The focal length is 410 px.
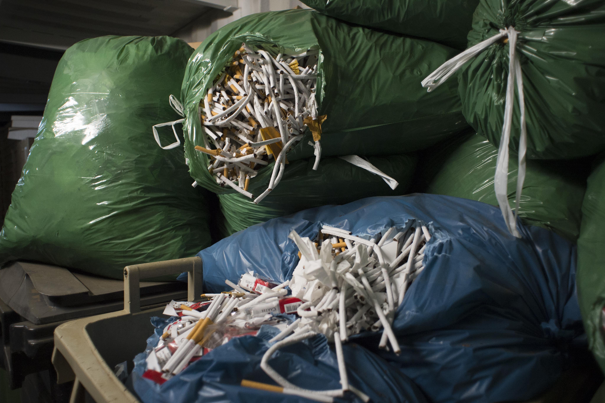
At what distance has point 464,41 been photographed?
1111mm

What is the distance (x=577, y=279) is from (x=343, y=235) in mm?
393

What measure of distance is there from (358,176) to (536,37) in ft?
1.73

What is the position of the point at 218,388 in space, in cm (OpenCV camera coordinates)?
(-11, 24, 51)

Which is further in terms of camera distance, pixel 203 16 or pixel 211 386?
pixel 203 16

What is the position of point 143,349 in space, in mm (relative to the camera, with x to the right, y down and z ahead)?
(-350, 324, 883)

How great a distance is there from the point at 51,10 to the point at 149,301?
2.54 m

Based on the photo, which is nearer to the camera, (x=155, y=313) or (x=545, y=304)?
(x=545, y=304)

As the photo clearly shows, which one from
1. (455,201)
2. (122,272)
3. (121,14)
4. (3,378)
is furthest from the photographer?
(121,14)

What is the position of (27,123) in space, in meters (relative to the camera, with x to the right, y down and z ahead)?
(-2.76, -0.78, 4.04)

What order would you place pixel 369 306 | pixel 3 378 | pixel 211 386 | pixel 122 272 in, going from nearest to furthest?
pixel 211 386, pixel 369 306, pixel 122 272, pixel 3 378

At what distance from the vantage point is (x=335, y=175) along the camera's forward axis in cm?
103

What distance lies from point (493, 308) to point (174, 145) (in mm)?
843

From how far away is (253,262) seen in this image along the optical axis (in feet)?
3.23

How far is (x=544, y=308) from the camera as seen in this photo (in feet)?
2.43

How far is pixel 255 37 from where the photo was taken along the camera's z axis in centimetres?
88

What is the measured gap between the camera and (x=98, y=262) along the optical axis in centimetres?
114

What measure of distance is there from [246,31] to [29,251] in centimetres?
90

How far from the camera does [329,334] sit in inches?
24.5

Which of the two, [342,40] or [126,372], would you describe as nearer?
[126,372]

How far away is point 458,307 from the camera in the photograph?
0.63 metres

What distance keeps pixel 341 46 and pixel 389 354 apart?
26.6 inches

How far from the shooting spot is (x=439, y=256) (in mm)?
660
